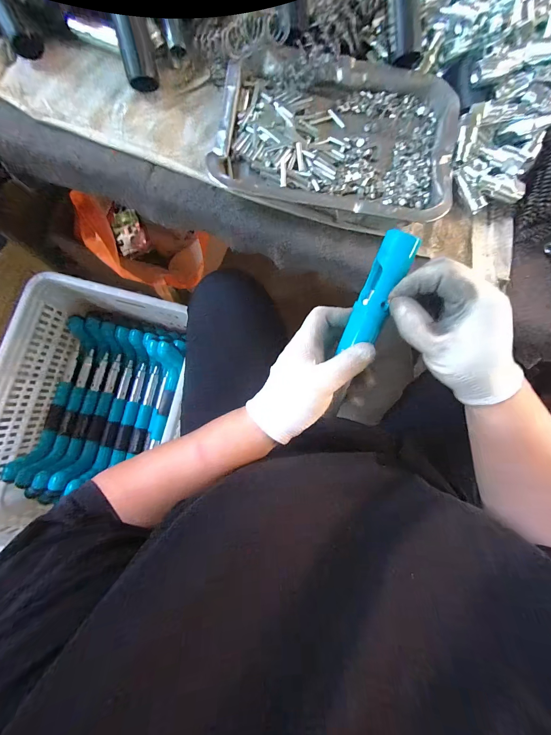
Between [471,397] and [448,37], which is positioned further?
[448,37]

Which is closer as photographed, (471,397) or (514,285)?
(471,397)

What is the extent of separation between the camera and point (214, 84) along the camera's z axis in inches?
13.79

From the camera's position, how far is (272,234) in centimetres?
33.5

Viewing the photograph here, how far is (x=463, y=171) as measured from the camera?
0.326 m

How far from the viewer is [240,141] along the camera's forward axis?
325 mm

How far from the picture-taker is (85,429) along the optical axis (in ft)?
2.384

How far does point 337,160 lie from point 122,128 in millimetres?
243

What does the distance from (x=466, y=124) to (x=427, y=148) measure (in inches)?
1.57

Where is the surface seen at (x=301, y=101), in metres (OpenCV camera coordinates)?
(0.030, -0.304, 0.340)

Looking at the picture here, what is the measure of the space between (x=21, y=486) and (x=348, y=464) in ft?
2.537

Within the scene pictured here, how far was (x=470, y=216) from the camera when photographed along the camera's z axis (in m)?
0.333

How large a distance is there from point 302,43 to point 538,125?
0.263 metres

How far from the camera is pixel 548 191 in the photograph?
0.312 meters

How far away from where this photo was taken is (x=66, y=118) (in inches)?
13.22

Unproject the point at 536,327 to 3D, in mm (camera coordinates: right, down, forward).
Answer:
(296, -45, 337)

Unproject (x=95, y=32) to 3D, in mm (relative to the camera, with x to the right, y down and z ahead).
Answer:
(-202, -375, 334)

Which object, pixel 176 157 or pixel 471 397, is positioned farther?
pixel 176 157

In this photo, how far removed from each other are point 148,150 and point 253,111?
12.4 centimetres

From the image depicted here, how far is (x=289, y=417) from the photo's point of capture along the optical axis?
256mm

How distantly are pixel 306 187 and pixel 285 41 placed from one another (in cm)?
15.4
